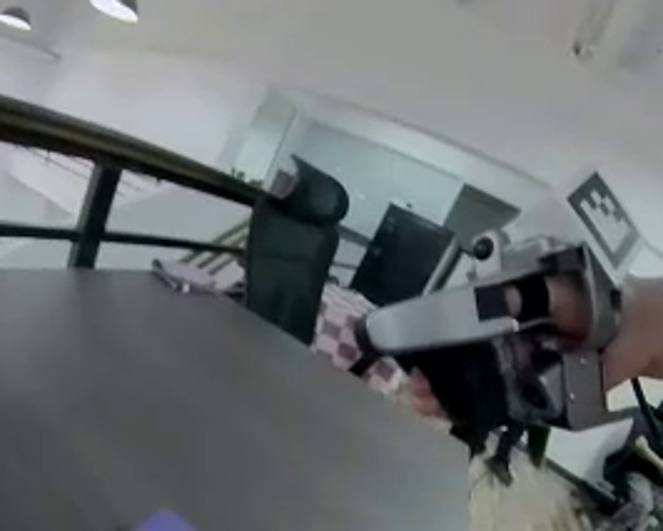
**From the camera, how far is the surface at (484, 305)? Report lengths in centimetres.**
18.7 cm

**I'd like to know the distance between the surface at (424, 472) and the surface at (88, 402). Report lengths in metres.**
0.471 m

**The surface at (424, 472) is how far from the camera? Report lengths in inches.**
19.7 in

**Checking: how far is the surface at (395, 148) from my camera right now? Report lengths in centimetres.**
492.4 cm

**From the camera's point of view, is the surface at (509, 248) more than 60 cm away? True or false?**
false

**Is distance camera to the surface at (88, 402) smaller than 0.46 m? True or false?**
true

